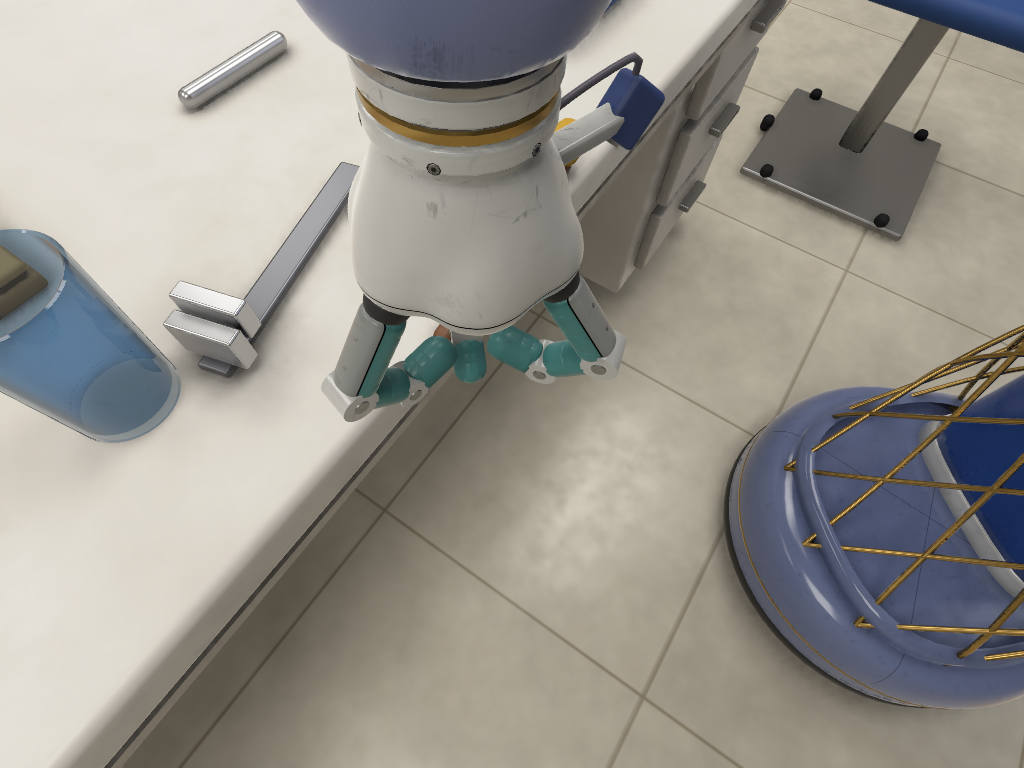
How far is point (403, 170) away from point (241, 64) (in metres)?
0.496

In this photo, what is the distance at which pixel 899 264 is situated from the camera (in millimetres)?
1477

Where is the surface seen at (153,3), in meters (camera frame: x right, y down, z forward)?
(-0.393, -0.417, 0.592)

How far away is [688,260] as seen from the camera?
146.2cm

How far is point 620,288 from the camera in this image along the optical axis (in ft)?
4.625

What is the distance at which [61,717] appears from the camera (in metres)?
0.282

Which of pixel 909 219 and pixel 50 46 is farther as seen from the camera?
pixel 909 219

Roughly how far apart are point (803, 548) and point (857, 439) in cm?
24.9

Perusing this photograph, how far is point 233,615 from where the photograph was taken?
1.140 ft

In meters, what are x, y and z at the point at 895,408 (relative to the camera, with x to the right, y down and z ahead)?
(0.738, 0.047, 1.040)

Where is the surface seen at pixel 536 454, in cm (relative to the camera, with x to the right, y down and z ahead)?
(5.4, 15.5, 118.6)

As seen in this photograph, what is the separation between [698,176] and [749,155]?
52.1 centimetres

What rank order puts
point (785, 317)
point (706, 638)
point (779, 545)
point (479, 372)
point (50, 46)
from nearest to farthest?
point (479, 372) < point (50, 46) < point (779, 545) < point (706, 638) < point (785, 317)

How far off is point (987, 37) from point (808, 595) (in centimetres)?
120.6

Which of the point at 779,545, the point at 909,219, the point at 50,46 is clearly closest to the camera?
the point at 50,46

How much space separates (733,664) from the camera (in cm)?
100.3

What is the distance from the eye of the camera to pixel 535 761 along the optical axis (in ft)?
3.031

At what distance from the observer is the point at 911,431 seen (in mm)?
1018

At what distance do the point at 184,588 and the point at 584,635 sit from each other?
0.855m

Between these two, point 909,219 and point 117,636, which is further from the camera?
point 909,219

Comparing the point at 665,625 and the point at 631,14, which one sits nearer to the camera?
the point at 631,14

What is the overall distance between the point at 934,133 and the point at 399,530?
80.44 inches

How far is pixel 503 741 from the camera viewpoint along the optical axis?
3.071ft
